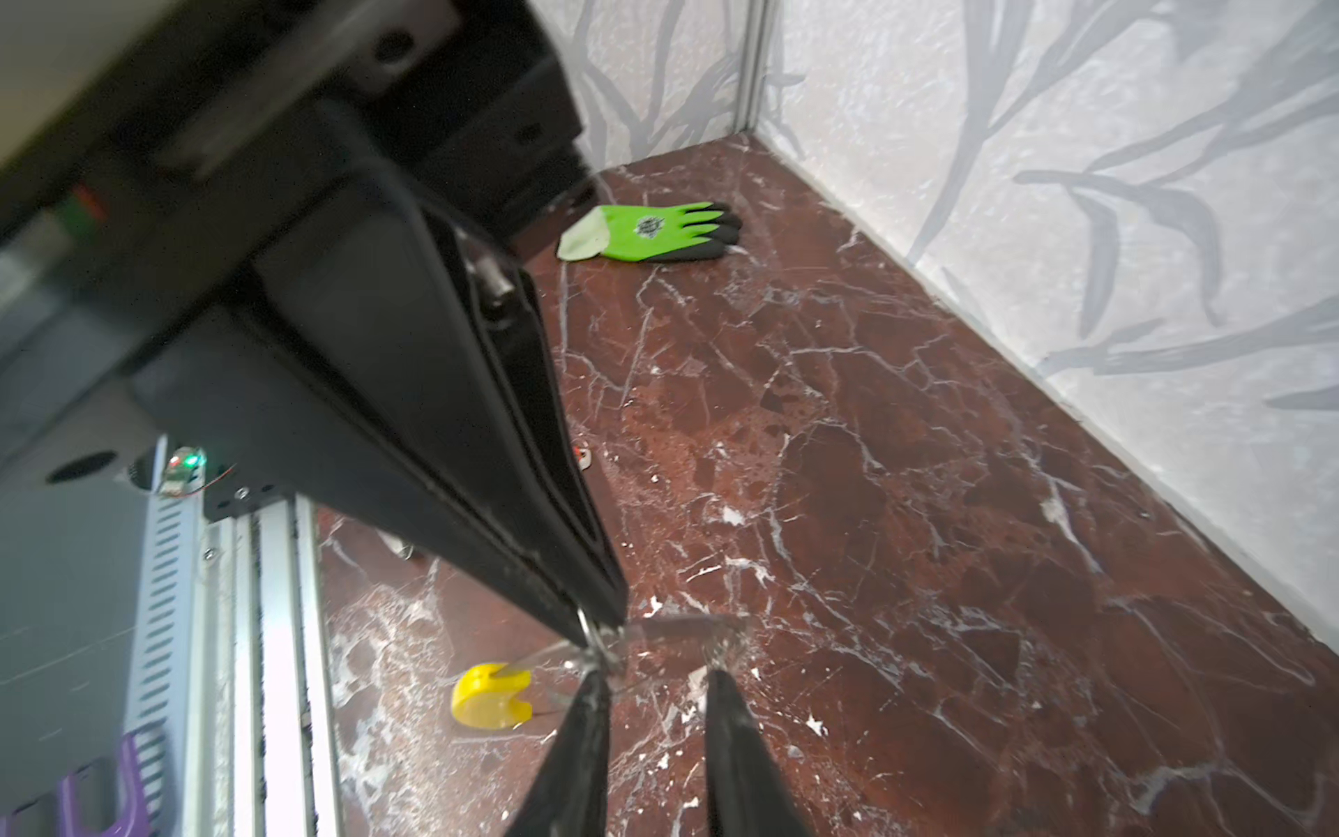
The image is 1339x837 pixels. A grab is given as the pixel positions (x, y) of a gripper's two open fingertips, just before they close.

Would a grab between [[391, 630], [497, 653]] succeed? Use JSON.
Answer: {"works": false, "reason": "finger_hits_object"}

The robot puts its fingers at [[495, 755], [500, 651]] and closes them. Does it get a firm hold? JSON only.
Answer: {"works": true}

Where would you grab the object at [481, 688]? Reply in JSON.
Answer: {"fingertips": [[516, 755], [523, 648]]}

